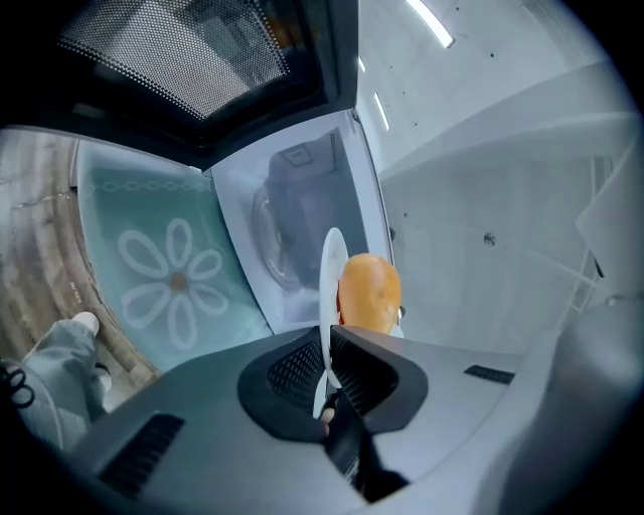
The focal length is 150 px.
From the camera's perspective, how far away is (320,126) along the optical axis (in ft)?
0.560

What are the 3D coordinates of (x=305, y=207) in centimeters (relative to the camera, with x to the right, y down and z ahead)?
(-6.1, -15.1, 46.9)

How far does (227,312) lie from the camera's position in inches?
8.24

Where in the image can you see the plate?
[331, 293]

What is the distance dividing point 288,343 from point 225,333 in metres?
0.187

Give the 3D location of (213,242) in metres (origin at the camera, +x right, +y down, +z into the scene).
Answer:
(-0.179, -0.020, 0.214)

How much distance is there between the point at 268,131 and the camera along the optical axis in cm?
16.0

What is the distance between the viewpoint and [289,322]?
28.0 cm

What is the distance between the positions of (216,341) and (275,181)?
0.361 m

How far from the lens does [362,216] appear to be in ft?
0.658

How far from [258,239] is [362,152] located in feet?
0.687

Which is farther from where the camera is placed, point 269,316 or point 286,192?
point 286,192

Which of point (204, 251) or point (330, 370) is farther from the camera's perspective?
point (204, 251)

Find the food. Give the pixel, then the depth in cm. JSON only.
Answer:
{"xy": [367, 293], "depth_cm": 13.4}

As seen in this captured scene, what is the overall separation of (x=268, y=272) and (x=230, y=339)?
129mm

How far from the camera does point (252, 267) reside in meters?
0.248

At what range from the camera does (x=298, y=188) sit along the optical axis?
17.70 inches

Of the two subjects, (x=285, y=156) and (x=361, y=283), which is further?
(x=285, y=156)

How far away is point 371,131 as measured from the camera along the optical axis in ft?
12.626
